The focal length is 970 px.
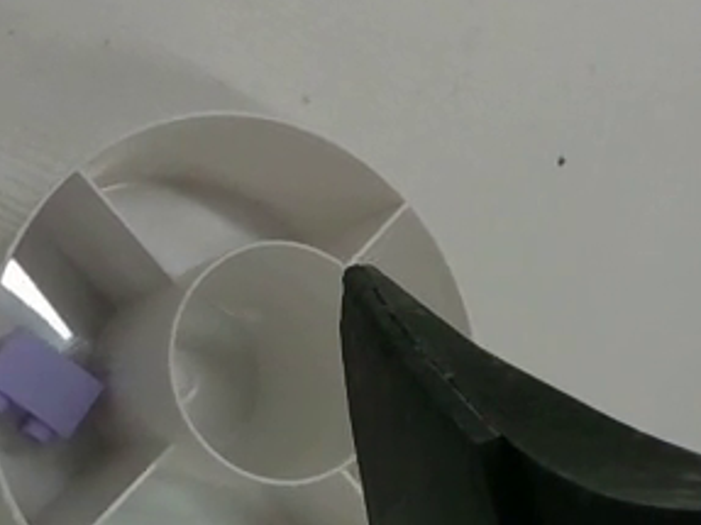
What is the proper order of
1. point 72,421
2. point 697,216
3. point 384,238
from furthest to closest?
point 697,216, point 384,238, point 72,421

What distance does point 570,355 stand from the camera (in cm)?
44.1

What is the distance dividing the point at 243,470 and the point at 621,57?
32.9cm

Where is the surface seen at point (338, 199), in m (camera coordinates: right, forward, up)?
(-0.004, 0.315, 0.021)

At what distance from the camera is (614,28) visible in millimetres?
491

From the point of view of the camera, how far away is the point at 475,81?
445mm

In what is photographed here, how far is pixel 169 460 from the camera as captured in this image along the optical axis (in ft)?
0.850

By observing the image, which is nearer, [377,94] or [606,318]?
[377,94]

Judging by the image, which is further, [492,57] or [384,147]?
[492,57]

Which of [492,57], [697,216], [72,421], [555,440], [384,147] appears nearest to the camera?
[555,440]

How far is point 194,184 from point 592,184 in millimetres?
205

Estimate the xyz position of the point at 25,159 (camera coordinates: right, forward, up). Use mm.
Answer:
(-120, 343, 37)

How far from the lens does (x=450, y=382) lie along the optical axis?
0.100 meters

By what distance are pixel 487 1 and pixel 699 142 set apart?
13.1cm

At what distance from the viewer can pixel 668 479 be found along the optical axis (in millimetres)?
74

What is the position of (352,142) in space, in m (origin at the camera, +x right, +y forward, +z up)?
(0.000, 0.410, 0.051)

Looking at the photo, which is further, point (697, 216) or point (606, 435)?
point (697, 216)

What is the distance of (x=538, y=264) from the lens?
0.442m

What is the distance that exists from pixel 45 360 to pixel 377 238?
105 millimetres

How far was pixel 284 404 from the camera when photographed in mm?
311

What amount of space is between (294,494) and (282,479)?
0.279 ft

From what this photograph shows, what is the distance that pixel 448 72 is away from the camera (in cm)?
43.9

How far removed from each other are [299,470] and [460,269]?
7.35 inches
